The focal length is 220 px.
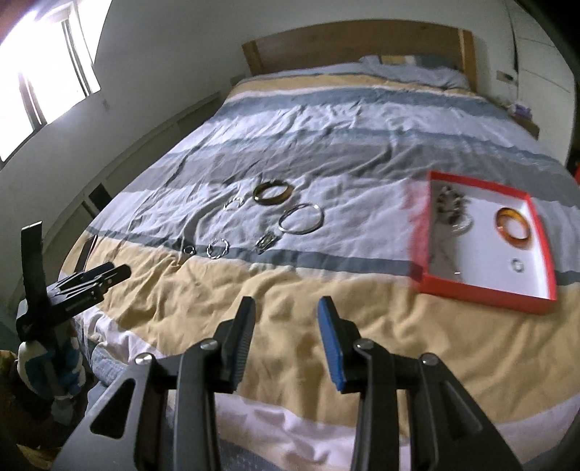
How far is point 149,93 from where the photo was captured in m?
1.12

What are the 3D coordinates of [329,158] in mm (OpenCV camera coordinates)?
(92, -184, 449)

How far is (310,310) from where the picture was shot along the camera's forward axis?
0.778ft

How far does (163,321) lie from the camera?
272 mm

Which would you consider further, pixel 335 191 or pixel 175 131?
pixel 175 131

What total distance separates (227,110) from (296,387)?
137.9 centimetres

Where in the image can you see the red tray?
(486, 288)

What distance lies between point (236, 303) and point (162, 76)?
6.182ft

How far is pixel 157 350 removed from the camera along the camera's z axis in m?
0.24

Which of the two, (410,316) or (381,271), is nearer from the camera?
(410,316)

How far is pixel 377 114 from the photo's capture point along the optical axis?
0.61 metres

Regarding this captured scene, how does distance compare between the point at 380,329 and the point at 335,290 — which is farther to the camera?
the point at 335,290

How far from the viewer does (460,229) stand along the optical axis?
25.1 centimetres

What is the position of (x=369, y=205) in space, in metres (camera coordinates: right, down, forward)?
(0.130, -0.060, 0.327)

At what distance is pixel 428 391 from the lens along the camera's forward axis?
47 mm

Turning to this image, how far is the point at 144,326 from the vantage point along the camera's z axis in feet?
0.92

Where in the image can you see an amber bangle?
[514, 228]

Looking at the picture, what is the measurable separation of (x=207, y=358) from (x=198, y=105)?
7.048 feet

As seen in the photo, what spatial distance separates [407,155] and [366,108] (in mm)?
407
